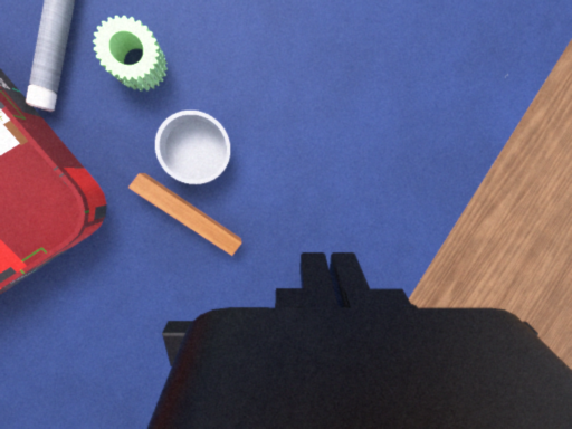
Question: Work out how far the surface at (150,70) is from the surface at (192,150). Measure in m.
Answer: about 0.040 m

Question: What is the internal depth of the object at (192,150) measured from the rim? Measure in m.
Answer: about 0.013 m

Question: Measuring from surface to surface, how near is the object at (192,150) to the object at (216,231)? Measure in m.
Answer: about 0.009 m

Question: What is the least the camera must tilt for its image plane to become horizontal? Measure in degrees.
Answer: about 14°

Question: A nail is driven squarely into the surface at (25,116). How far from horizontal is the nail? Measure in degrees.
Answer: about 0°

